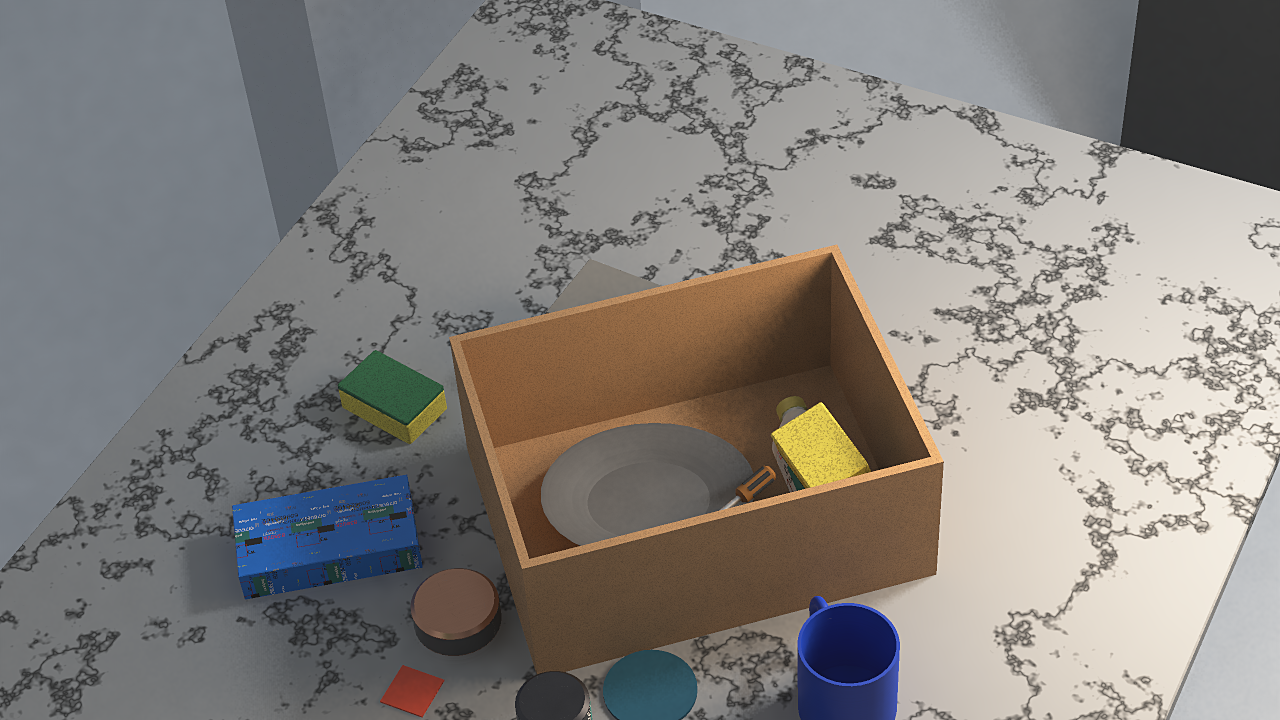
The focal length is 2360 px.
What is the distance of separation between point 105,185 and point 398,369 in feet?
5.463

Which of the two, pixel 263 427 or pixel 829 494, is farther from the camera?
pixel 263 427

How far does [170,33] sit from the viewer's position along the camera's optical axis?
166.75 inches

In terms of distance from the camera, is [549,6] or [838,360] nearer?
[838,360]

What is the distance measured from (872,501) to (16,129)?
235.7 centimetres

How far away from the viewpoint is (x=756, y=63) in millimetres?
2823

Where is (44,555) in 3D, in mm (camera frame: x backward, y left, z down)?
(-2367, 597, 196)

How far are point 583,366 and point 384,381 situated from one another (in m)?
0.223

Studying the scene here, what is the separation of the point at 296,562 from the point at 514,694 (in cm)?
25.7

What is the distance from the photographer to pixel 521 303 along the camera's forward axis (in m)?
2.572

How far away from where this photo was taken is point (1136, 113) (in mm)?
3631

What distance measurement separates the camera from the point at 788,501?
214.6 centimetres

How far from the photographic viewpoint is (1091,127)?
155.04 inches

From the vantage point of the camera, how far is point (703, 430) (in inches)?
94.24

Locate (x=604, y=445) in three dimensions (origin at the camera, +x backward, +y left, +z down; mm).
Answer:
(-2390, 36, 87)

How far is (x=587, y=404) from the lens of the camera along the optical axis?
242.0 cm

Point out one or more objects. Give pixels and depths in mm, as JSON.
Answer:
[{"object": "mug", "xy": [847, 658], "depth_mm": 2212}]
